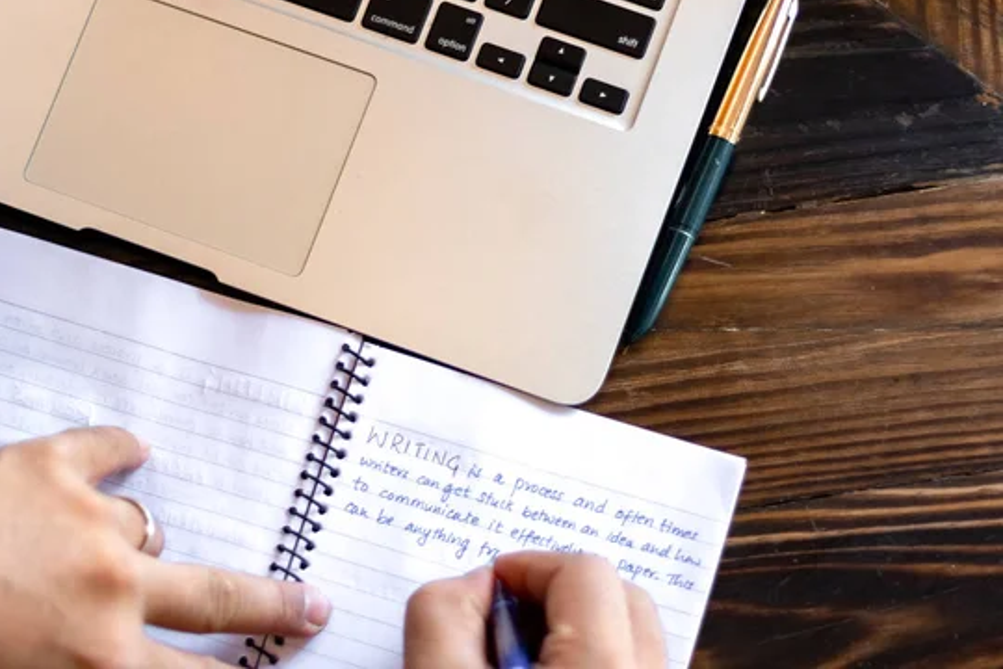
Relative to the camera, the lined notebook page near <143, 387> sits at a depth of twenty-six inches.
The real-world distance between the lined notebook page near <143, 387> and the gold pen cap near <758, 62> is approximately ten inches.
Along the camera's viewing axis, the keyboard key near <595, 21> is twenty-five inches out.
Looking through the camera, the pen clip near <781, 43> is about twenty-six inches away.
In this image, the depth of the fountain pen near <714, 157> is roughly twenty-six inches.
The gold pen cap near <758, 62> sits twenty-six inches from the camera.
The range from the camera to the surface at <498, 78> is twenty-five inches.
